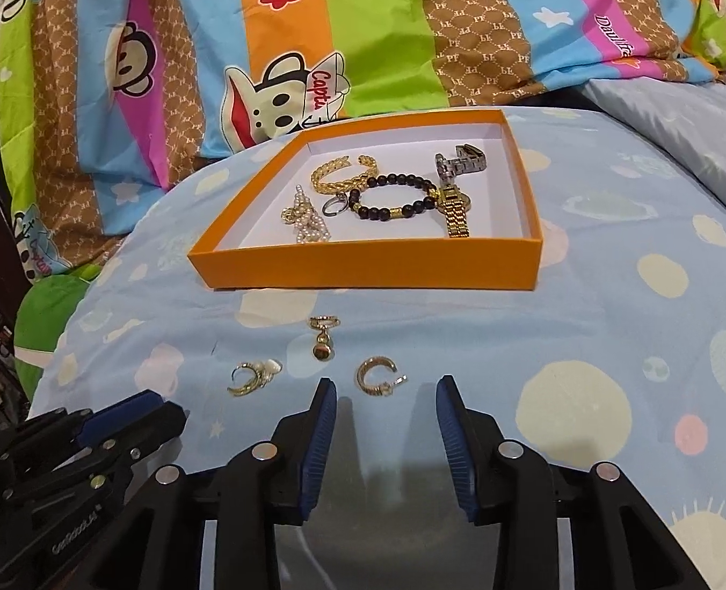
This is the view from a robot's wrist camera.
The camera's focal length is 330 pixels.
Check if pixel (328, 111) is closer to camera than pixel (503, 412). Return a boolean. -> false
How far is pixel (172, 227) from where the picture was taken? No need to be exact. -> 13 in
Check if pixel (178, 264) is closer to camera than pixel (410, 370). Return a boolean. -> false
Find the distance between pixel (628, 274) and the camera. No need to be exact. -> 5 in
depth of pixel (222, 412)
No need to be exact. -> 6 in
